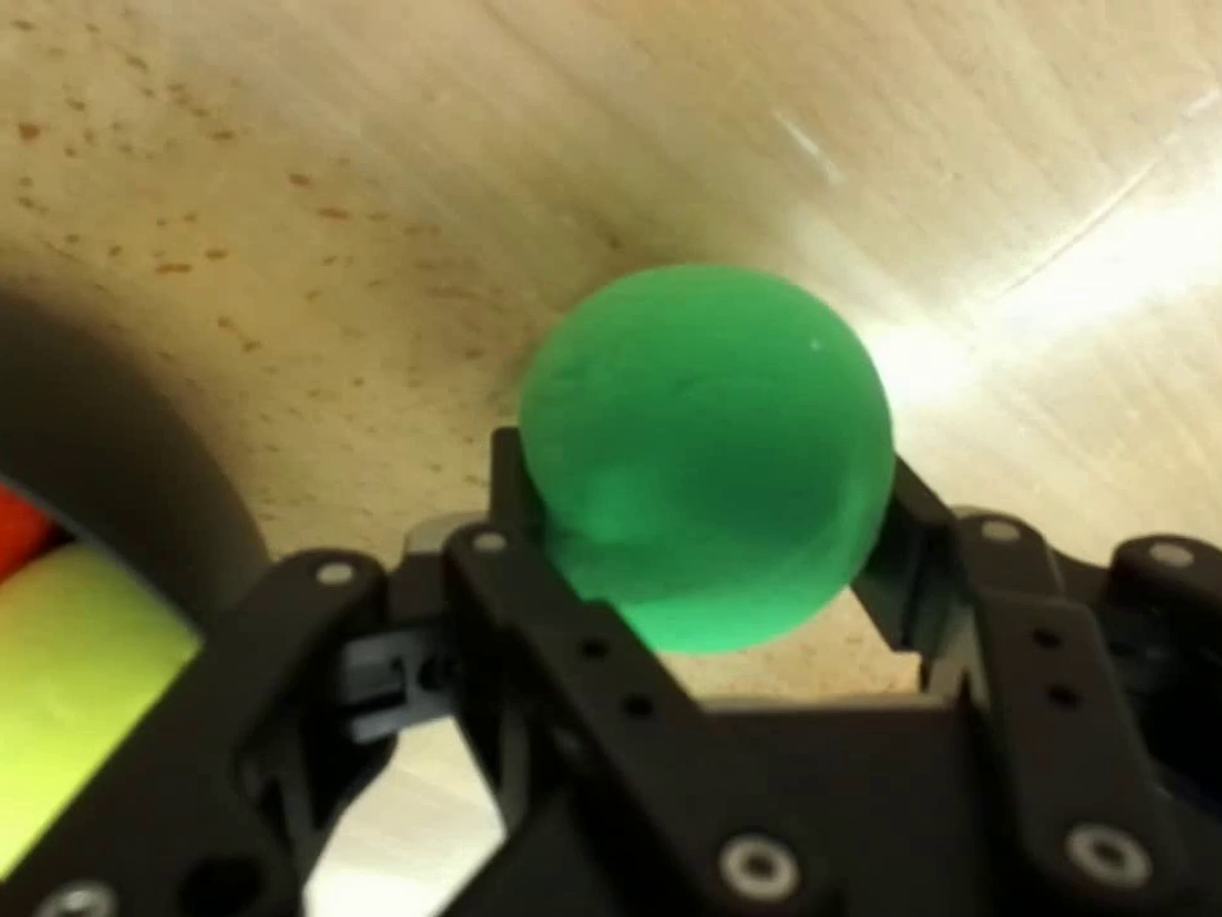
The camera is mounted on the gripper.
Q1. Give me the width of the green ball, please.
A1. 5.2 cm.

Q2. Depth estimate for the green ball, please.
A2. 13.0 cm.

